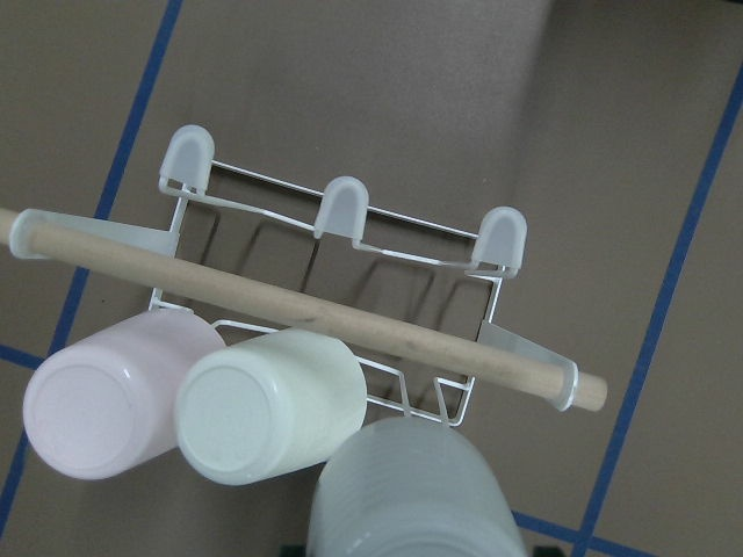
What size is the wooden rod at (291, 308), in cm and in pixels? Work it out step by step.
Physical span ≈ 21.4 cm
Edges: (30, 235), (561, 384)
Span in the image = sqrt((561 - 30)^2 + (384 - 235)^2) = 552 px
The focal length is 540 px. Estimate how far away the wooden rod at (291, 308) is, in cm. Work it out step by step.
Depth = focal length * physical span / span in the image = 540 * 21.4 / 552 = 20.9 cm
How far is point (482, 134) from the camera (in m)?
0.383
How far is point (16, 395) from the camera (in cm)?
38.1
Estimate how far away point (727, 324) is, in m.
0.386
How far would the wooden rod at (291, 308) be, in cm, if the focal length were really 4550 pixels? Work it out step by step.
Depth = focal length * physical span / span in the image = 4550 * 21.4 / 552 = 176.4 cm
